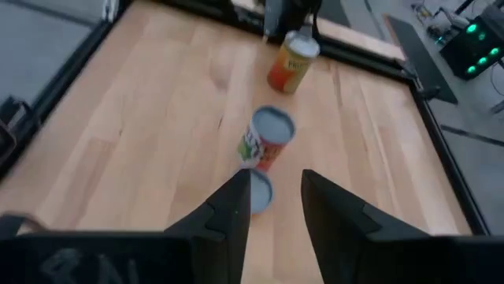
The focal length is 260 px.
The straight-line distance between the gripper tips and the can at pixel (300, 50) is 38.7 centimeters.
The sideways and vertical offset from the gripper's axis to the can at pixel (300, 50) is 7.2 centimeters to the right and 4.8 centimeters up.
